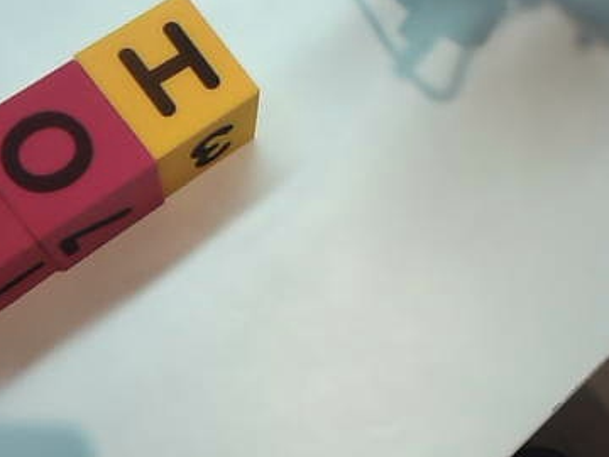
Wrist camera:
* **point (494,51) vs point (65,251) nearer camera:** Point (65,251).
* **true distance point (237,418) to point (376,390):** 6.0cm.
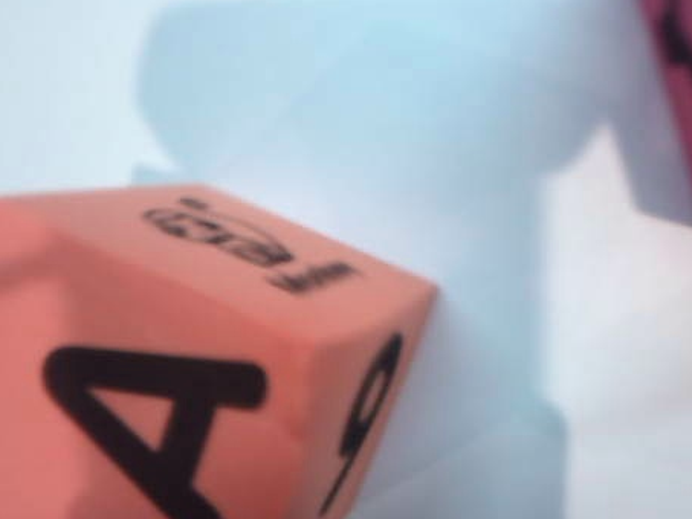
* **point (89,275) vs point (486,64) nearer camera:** Point (89,275).
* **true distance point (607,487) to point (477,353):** 3.3cm.
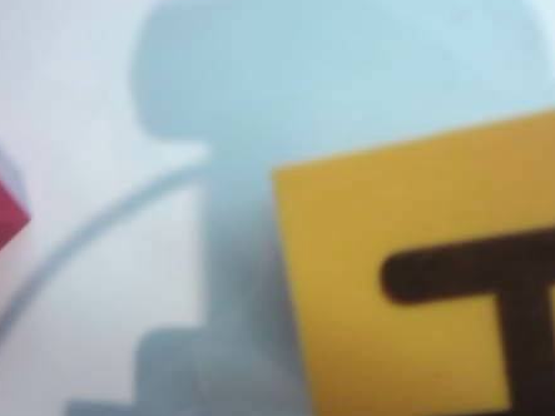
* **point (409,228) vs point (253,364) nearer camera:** Point (409,228).
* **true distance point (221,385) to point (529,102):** 8.3cm.
